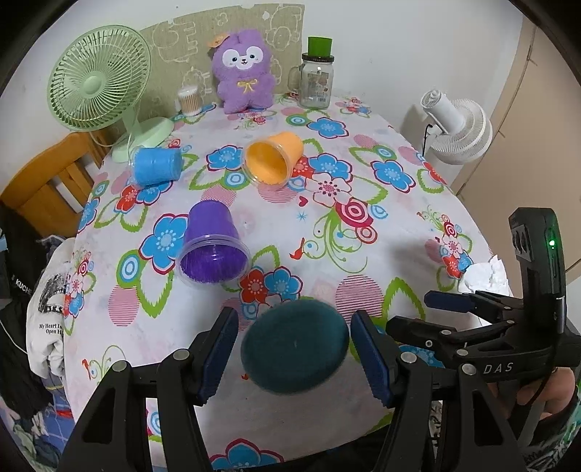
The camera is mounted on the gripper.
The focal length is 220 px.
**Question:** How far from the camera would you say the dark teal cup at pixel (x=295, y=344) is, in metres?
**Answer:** 0.108

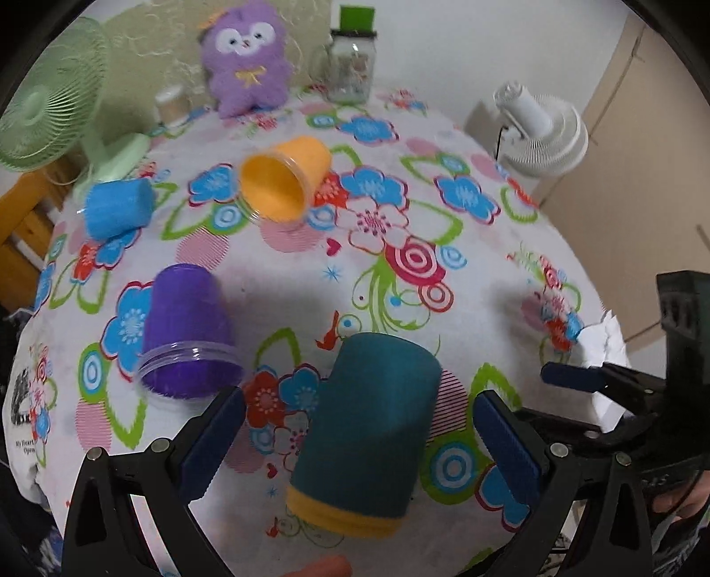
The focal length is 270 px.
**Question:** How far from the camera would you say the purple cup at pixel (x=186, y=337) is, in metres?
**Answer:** 0.117

